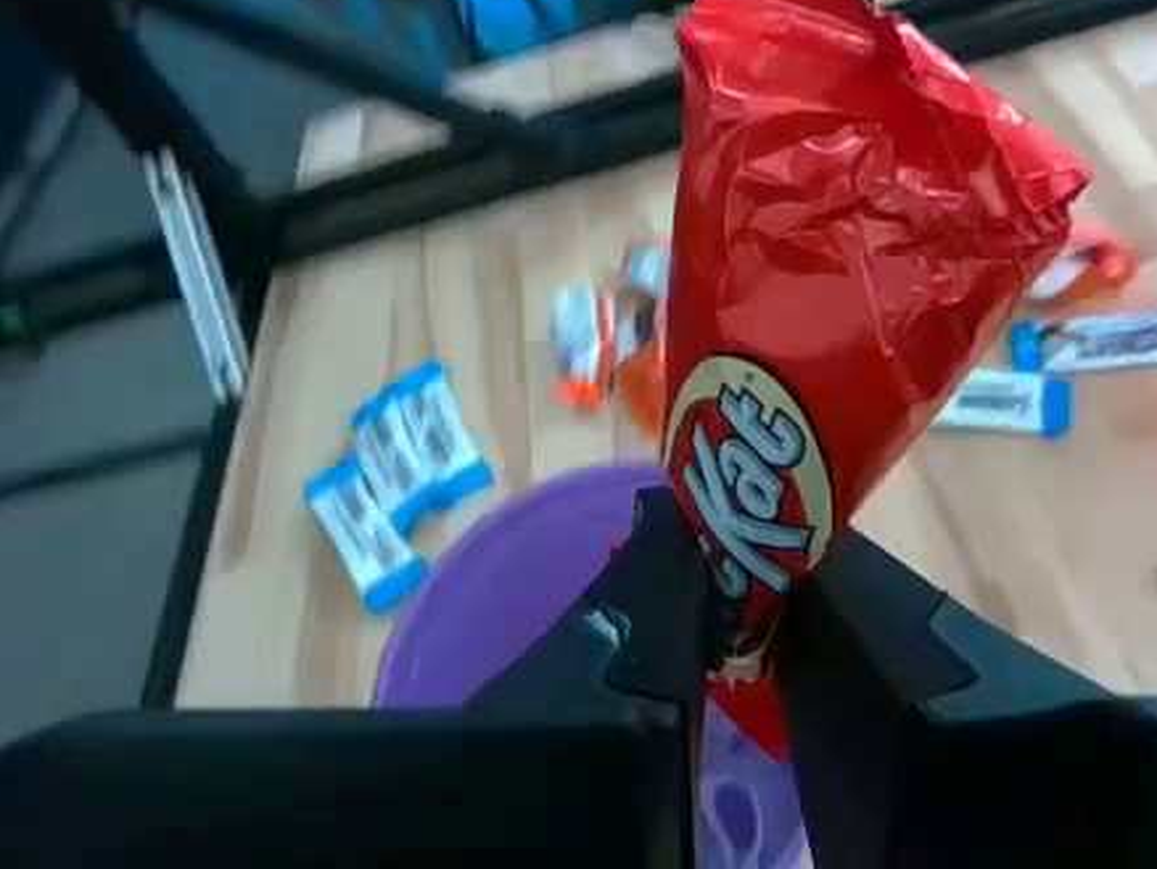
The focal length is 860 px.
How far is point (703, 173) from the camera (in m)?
0.077
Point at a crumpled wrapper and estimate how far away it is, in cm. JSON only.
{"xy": [857, 183], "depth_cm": 7.0}
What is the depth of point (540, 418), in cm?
46.5
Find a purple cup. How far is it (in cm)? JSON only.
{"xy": [521, 611], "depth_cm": 31.2}
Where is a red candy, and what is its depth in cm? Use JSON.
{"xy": [738, 611], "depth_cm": 8.9}
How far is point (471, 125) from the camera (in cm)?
54.5
